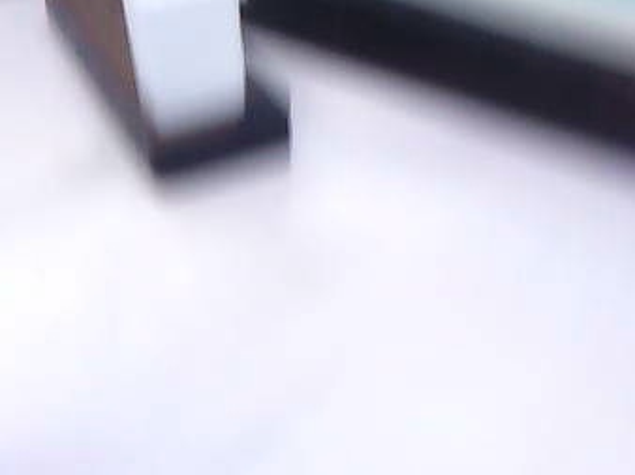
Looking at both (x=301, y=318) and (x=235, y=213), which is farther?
(x=235, y=213)

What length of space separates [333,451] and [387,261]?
0.318 ft

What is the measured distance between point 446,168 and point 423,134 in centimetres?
3.2

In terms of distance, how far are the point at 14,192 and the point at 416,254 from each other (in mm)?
190

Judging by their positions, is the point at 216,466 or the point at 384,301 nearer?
the point at 216,466

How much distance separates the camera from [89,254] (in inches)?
14.49

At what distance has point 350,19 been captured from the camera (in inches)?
18.71

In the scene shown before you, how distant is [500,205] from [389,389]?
12.2 cm

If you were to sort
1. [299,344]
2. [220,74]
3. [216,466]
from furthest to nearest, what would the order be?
[220,74] → [299,344] → [216,466]

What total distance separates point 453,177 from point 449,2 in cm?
11.1

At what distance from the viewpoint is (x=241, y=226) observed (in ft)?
1.25

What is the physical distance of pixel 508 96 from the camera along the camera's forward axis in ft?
1.43

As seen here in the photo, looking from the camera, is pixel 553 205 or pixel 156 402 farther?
pixel 553 205

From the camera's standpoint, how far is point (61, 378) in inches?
12.45

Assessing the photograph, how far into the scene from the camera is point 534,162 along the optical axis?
41.6cm

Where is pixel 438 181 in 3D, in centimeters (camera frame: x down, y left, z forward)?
(-2.7, -5.8, 40.4)

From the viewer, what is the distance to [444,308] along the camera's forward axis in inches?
13.33

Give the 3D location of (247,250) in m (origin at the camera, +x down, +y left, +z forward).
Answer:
(0.006, 0.030, 0.368)

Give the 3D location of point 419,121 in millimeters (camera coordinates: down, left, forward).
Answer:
(-62, -54, 446)

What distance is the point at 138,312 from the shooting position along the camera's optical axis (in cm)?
34.1

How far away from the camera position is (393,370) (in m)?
0.32

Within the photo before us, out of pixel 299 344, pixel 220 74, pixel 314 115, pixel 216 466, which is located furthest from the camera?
pixel 314 115
